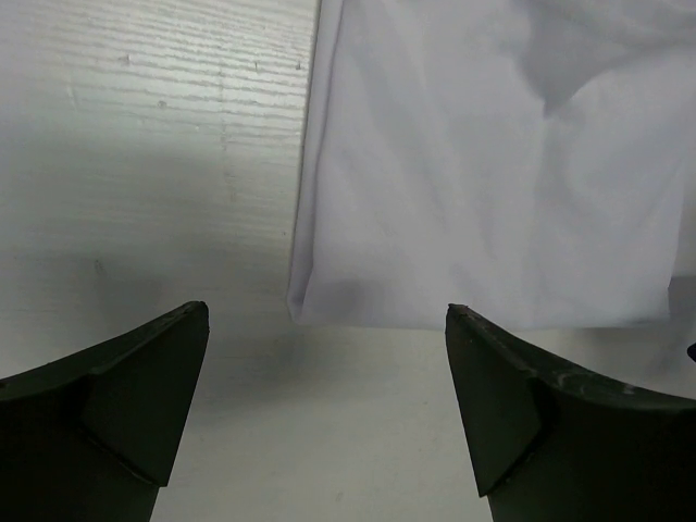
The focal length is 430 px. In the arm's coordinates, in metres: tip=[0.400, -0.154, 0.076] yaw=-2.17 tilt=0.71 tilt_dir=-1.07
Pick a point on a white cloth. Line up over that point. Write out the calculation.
White cloth: pixel (498, 146)
Where the gripper would land: (282, 268)
Error right in the picture ≈ 0.116 m
Error up in the picture ≈ 0.057 m
Picture right, in the arm's axes = (cos(yaw), sin(yaw)) = (cos(-2.17), sin(-2.17)) = (-0.564, -0.826)
Picture up, in the arm's axes = (-sin(yaw), cos(yaw)) = (0.826, -0.564)
Move = error right · picture right + error up · picture up = 0.116 · (-0.564, -0.826) + 0.057 · (0.826, -0.564) = (-0.018, -0.128) m
Target = tip + move = (0.400, -0.154) + (-0.018, -0.128) = (0.382, -0.282) m
Distance to move = √((-0.018)² + (-0.128)²) = 0.129 m
Lined up to begin with (within 0.02 m)? 0.129 ≥ 0.02, so no
